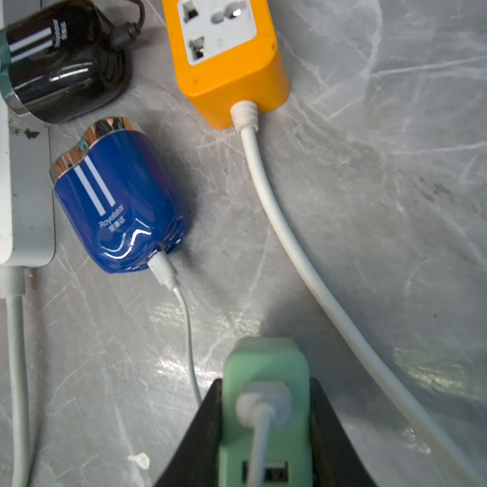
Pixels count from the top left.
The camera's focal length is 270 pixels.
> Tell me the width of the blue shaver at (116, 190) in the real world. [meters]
About 0.053m, judging by the image.
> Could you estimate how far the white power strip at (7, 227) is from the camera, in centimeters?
Somewhere near 15.4cm.
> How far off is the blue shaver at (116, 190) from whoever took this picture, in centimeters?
It's about 13.0cm away.
